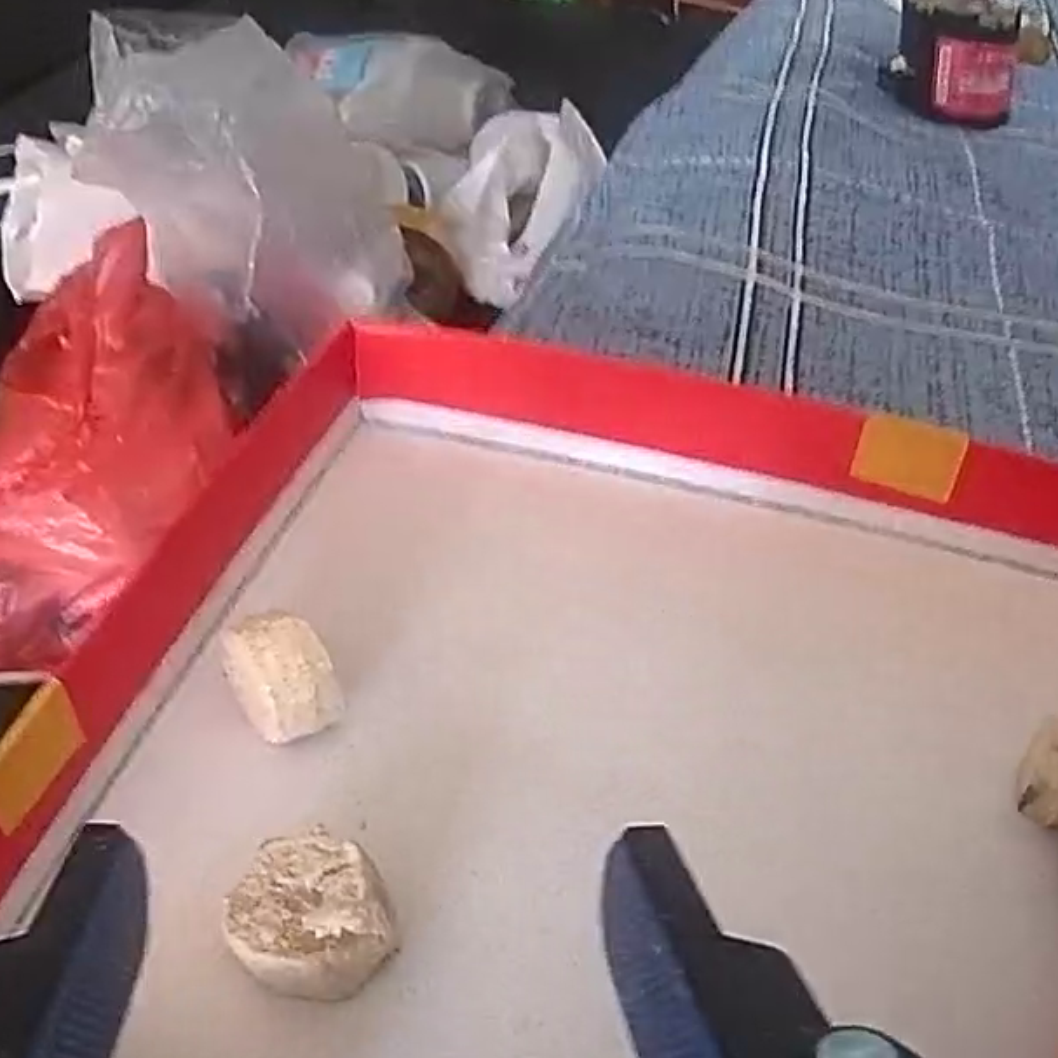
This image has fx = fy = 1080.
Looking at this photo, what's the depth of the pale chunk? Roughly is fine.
0.15 m
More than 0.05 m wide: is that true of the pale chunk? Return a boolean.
false
